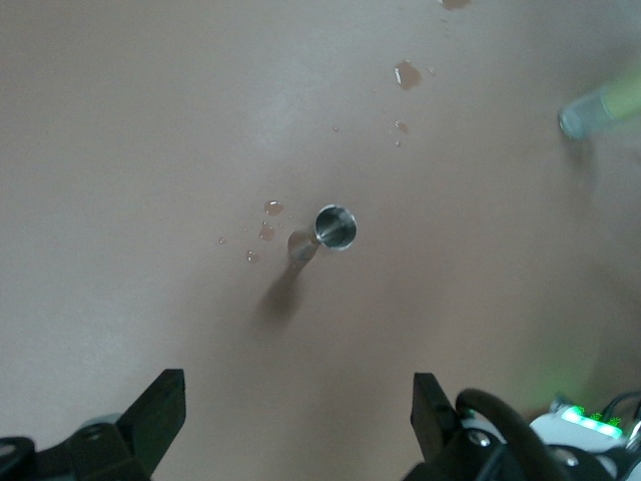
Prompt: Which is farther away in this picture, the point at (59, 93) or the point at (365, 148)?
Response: I think the point at (365, 148).

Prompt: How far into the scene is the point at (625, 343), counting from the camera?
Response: I'd say 71.6 cm.

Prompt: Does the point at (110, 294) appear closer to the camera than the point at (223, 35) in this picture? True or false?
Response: true

